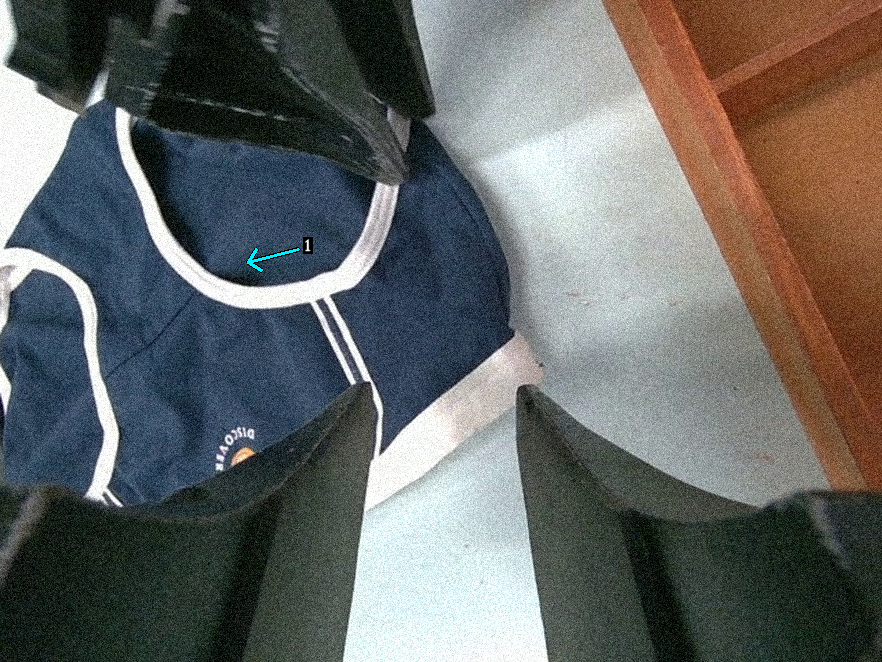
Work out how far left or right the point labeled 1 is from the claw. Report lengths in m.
left: 0.080 m
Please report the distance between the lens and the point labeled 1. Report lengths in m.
about 0.220 m
